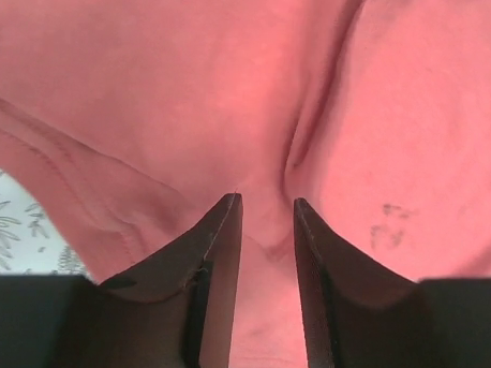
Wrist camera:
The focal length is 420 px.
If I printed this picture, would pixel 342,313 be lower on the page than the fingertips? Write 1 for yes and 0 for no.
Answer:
1
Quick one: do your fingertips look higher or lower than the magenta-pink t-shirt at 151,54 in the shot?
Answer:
lower
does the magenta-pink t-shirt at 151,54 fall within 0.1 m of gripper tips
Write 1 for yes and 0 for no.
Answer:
1
